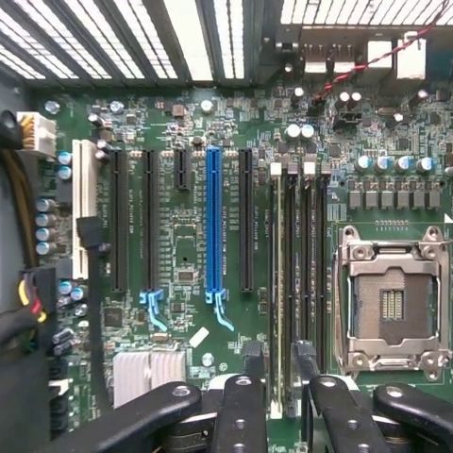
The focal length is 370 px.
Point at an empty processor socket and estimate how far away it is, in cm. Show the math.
Pixel: (390, 306)
Edges: (391, 369), (393, 240)
Size in pixels = √((393 − 391)² + (369 − 240)²) = 129 px
Physical size ≈ 8.4 cm
Depth = focal length × physical size ÷ size in pixels = 370 × 8.4 ÷ 129 = 24.1 cm
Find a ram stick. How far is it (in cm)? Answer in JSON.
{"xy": [278, 282], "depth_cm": 23.8}
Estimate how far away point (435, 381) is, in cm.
24.5
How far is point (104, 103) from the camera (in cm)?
24.1
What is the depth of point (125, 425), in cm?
8.2
